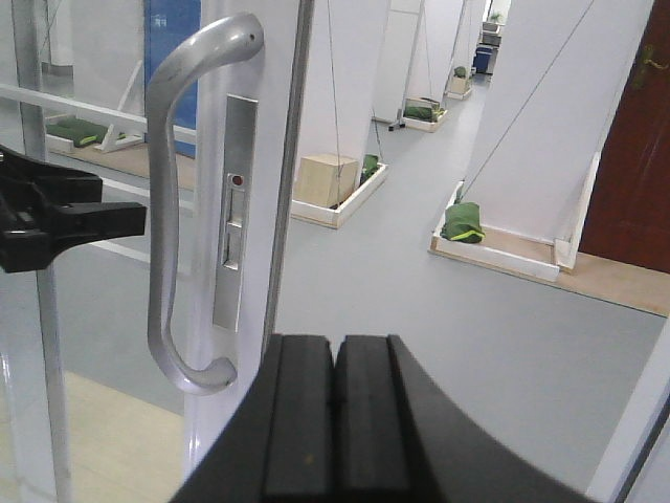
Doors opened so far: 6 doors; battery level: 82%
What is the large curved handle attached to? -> A glass door's metal frame
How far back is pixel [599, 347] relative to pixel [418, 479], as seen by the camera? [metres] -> 1.95
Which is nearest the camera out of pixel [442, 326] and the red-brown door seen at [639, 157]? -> pixel [442, 326]
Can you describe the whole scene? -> A glass door with a silver metal frame and a large curved handle stands in the foreground, with dark gripper parts at the left and bottom edges. Beyond it is a grey floor with white panels standing on low wooden bases, some holding green bundles. A cardboard-coloured box and a reddish-brown door are also in view.
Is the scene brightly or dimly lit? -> The scene is brightly and fairly evenly lit.
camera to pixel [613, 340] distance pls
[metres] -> 2.09
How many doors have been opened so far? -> So far, 6 doors have been opened.
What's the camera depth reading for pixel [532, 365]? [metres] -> 1.86
